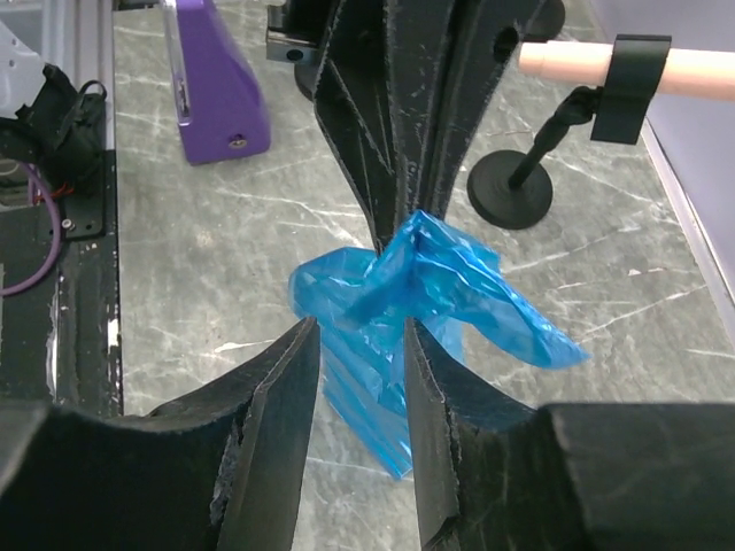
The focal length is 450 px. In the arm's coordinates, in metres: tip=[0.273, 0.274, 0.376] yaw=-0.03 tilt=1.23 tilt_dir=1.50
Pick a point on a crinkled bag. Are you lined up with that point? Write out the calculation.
Crinkled bag: at (434, 276)
Where the gripper would land, going straight down: (359, 328)
Error right in the image ≈ 0.023 m
Error up in the image ≈ 0.014 m
Image right, in the arm's axes = (cos(yaw), sin(yaw)) = (cos(-0.03), sin(-0.03)) = (1.000, -0.030)
Image up, in the arm's axes = (-sin(yaw), cos(yaw)) = (0.030, 1.000)
Move = error right × image right + error up × image up = 0.023 × (1.000, -0.030) + 0.014 × (0.030, 1.000) = (0.023, 0.013) m
Target = tip + move = (0.273, 0.274) + (0.023, 0.013) = (0.296, 0.287) m
Length of the move = √(0.023² + 0.013²) = 0.026 m
Lined up (within 0.02 m)? 0.026 ≥ 0.02, so no
